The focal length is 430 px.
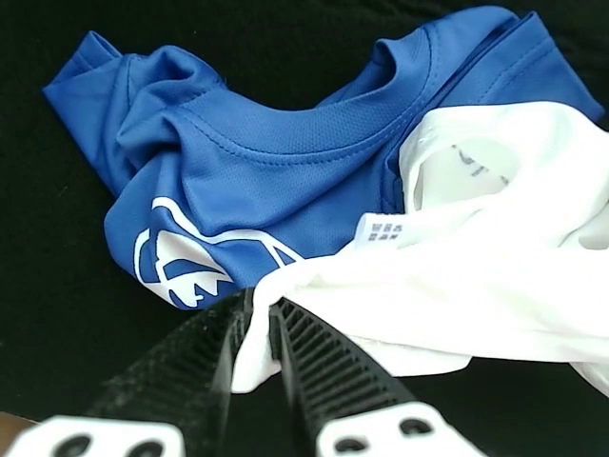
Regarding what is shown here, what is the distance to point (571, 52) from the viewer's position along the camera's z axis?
0.597 ft

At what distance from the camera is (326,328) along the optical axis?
10.8 centimetres

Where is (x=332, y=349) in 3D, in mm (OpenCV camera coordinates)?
(9, 29, 99)

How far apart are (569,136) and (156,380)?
15.2 cm

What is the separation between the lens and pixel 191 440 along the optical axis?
7.4 centimetres

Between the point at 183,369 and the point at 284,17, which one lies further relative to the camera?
the point at 284,17

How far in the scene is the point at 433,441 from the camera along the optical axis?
0.236 ft

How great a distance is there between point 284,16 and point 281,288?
0.133 metres

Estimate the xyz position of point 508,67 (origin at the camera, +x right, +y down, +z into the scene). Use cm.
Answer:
(8.8, -6.3, 17.7)

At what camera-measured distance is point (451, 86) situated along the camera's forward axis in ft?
0.580

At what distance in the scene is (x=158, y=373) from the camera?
0.288ft

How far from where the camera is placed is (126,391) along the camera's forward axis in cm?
8.3

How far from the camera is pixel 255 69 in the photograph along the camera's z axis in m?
0.208

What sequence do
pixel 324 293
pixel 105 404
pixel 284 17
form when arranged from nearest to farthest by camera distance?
pixel 105 404, pixel 324 293, pixel 284 17

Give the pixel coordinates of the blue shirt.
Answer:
[258,182]

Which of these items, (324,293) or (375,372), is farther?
(324,293)

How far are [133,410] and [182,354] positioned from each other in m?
0.018
